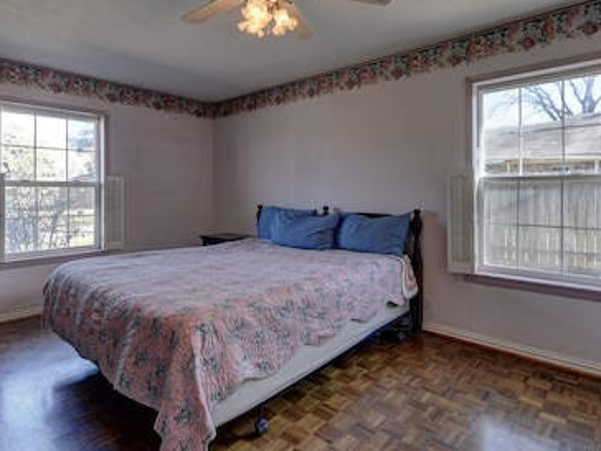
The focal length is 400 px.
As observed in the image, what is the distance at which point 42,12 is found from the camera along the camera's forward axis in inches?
102

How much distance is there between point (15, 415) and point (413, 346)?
2592mm

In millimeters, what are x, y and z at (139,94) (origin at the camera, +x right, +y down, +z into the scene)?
(-1850, -1524, 4486)

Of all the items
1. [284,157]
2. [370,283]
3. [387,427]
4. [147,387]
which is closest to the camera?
[147,387]

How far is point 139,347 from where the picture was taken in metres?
1.82

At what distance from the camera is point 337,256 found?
124 inches

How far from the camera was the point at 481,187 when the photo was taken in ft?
10.1

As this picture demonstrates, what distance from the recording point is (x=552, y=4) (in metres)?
2.48

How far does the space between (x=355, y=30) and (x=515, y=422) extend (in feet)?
8.92

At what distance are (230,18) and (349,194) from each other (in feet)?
6.24

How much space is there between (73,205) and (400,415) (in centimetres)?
373

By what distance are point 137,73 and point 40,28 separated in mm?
1133

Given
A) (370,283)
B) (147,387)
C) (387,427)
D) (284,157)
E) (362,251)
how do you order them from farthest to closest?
(284,157) → (362,251) → (370,283) → (387,427) → (147,387)

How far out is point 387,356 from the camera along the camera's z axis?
2988mm

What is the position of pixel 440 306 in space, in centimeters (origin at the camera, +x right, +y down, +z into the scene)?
(117, 65, 333)

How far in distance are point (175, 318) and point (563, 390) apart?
2.33 metres

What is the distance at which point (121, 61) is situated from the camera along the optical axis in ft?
11.8

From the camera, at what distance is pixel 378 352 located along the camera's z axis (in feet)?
10.0

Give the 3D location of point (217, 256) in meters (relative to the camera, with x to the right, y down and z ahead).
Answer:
(-0.66, 0.23, 3.22)

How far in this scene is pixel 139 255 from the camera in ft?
10.4

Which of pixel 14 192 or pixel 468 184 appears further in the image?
pixel 14 192

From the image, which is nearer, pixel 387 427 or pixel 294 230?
pixel 387 427

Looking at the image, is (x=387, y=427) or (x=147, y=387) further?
(x=387, y=427)
